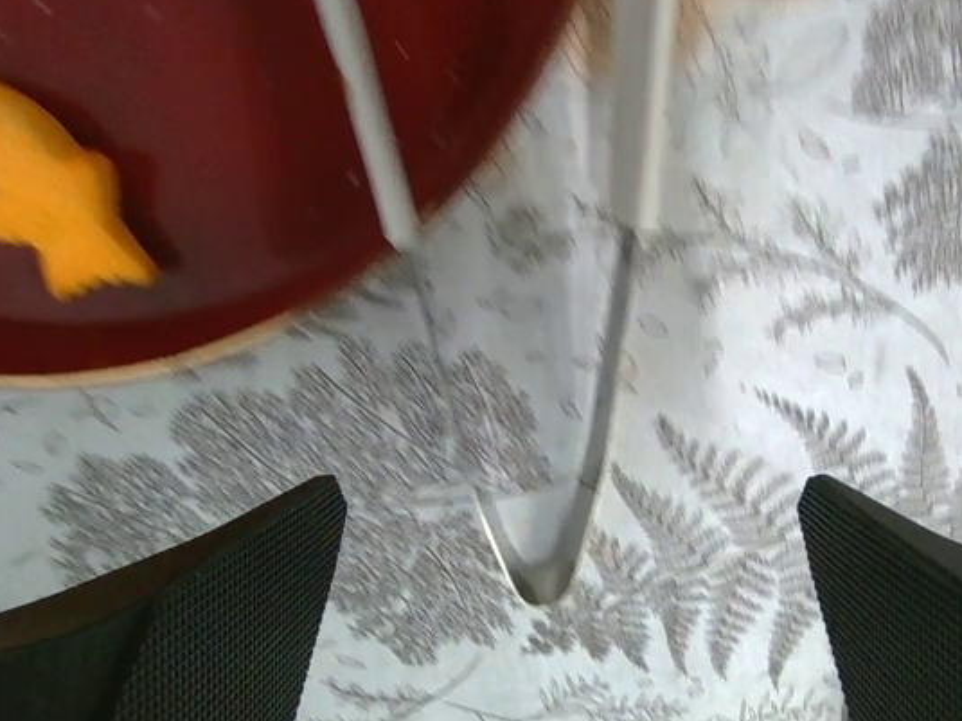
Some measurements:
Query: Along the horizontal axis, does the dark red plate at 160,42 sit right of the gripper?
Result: no
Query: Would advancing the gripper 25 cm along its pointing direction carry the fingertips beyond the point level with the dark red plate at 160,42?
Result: yes
